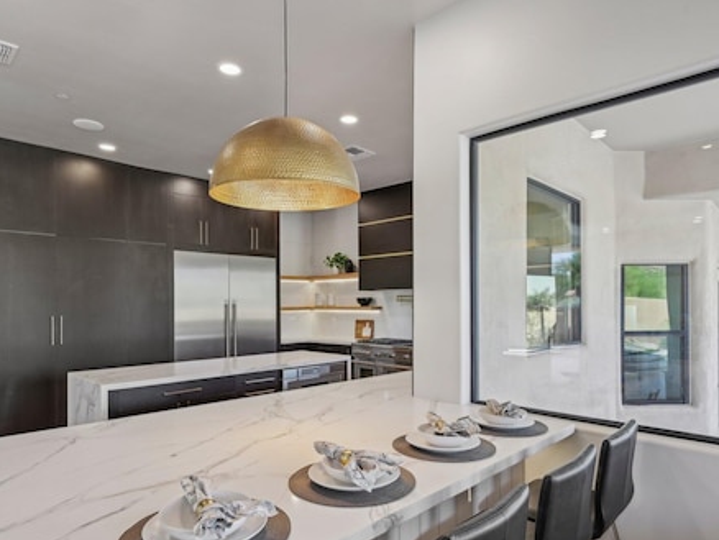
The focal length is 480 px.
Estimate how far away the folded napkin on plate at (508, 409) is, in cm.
198.9
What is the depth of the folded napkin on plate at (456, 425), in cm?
171.3
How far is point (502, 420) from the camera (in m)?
1.922
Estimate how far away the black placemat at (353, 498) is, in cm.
127.7
